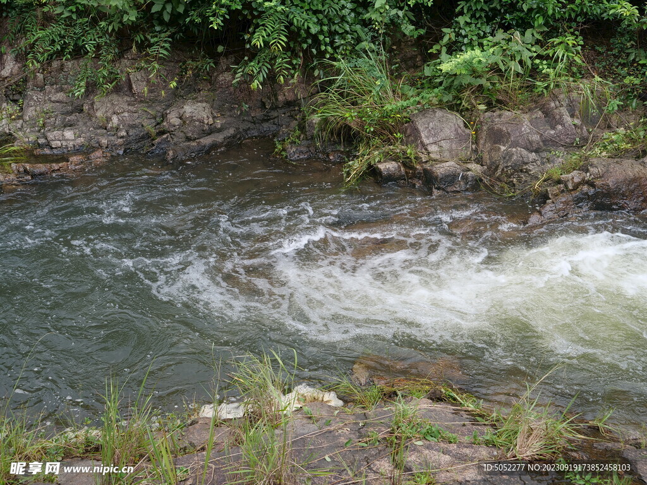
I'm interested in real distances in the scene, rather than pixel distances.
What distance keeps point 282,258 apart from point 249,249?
397mm

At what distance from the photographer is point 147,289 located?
4.47 metres

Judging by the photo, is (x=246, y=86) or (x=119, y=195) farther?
(x=246, y=86)

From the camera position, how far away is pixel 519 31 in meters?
6.66

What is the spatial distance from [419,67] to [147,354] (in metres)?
5.87

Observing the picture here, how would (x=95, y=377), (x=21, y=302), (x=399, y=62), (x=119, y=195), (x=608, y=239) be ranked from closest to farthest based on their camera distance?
(x=95, y=377) < (x=21, y=302) < (x=608, y=239) < (x=119, y=195) < (x=399, y=62)

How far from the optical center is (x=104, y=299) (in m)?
4.33

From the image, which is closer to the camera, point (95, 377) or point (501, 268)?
point (95, 377)

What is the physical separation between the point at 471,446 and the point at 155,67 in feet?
22.0

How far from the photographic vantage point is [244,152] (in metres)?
7.11

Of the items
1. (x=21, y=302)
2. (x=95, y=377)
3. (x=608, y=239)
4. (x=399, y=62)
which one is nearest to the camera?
(x=95, y=377)

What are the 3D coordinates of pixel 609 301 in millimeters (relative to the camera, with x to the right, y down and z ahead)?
(2504, 517, 4203)

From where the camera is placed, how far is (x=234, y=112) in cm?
740

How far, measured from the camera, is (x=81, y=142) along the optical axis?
7.10 metres

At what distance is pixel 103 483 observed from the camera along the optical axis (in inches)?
90.0

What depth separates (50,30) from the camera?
732cm

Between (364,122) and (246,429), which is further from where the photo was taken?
(364,122)

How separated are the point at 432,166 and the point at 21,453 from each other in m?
5.12

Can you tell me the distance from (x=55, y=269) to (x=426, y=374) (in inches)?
143

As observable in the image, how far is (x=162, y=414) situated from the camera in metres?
3.27

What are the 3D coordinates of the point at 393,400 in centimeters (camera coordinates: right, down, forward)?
(48, 106, 324)

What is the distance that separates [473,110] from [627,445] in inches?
191

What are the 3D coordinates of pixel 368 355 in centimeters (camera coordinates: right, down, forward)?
(35, 89, 377)
